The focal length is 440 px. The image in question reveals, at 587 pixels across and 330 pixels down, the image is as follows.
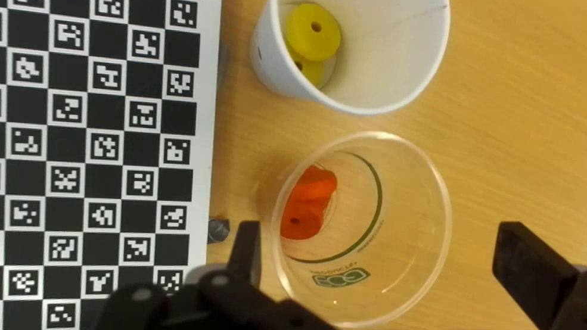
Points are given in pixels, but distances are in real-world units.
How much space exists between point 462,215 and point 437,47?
18.3 cm

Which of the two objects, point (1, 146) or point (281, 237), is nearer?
point (1, 146)

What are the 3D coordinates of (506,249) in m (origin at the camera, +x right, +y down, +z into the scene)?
(0.073, 0.029, 0.149)

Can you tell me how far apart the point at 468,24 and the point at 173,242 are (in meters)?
0.26

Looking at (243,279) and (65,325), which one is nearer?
(243,279)

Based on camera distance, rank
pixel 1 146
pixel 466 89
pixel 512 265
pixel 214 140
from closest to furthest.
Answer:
pixel 512 265 → pixel 1 146 → pixel 214 140 → pixel 466 89

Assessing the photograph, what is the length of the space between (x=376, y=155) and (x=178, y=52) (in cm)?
12.6

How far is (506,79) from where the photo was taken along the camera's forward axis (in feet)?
1.11

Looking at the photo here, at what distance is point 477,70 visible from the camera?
1.088ft

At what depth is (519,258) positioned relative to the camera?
141 mm

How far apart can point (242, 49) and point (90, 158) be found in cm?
11.3

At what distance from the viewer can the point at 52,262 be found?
24.6 centimetres

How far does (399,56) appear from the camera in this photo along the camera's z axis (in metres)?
0.23

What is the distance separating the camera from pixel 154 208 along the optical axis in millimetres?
256

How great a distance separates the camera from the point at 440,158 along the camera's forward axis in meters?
0.33

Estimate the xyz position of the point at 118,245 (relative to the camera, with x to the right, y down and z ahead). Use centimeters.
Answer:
(-10.1, 4.7, 25.3)

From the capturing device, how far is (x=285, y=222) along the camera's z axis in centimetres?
27.8
